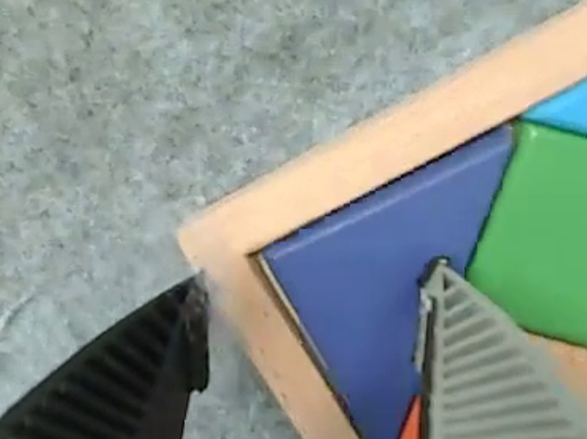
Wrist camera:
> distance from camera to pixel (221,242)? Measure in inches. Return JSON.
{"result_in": 5.0}
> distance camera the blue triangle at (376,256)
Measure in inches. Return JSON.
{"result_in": 5.1}
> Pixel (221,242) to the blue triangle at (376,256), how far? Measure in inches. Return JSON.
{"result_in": 1.1}
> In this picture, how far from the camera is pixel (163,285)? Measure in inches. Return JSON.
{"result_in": 5.5}
